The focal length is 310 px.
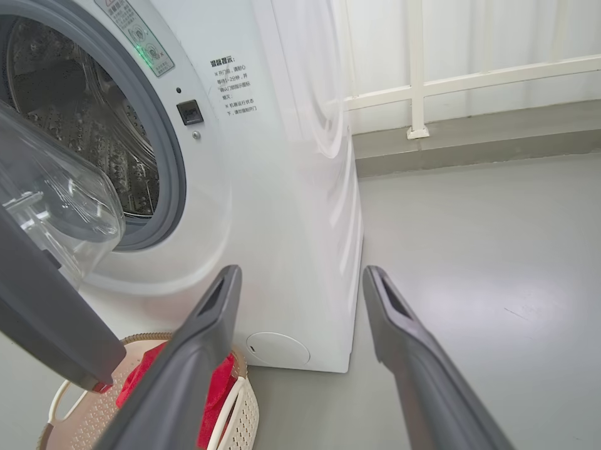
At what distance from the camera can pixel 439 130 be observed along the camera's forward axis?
116.5 centimetres

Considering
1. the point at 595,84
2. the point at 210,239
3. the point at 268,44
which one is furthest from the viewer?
the point at 595,84

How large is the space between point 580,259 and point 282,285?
0.64 metres

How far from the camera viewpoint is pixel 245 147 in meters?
0.30

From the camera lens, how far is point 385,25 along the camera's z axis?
1.02 metres

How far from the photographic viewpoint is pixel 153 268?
482mm

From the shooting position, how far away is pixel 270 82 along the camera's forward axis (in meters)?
0.27

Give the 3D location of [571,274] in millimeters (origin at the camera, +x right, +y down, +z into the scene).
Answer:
(538, 98, 607)

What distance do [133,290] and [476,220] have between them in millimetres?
814

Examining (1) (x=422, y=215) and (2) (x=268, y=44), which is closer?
(2) (x=268, y=44)

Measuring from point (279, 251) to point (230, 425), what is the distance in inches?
9.42

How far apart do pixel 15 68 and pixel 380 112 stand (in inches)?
42.61

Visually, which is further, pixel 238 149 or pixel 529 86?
pixel 529 86

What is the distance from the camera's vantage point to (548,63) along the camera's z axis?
0.97 metres

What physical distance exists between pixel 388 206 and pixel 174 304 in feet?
2.30

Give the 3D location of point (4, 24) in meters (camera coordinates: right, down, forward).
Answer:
(-0.365, -0.250, 0.346)

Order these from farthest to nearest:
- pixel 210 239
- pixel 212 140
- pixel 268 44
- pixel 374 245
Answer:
pixel 374 245, pixel 210 239, pixel 212 140, pixel 268 44

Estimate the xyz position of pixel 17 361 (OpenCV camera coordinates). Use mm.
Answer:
(-762, 370, 775)

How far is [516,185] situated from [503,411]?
68.8 centimetres

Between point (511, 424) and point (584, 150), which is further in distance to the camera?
point (584, 150)

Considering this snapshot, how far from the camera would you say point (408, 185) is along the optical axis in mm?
1041

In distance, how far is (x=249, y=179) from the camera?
1.067ft

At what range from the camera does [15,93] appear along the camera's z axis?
1.410 feet
